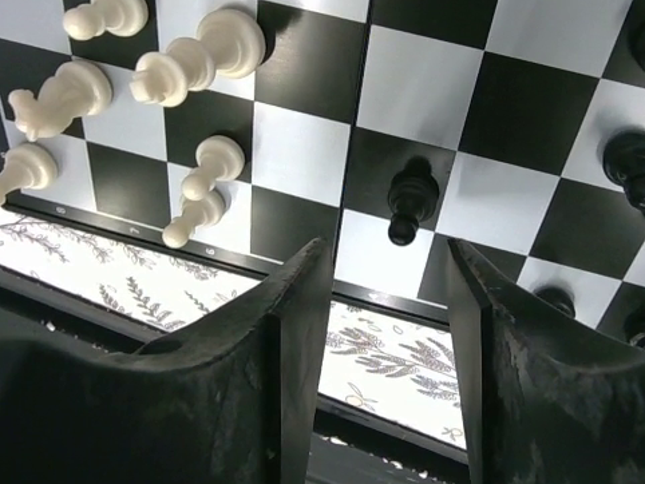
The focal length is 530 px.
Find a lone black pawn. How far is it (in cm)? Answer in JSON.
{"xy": [412, 201], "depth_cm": 16.1}
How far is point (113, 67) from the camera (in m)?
0.167
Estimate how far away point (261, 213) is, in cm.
18.7
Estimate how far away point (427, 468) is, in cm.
27.5
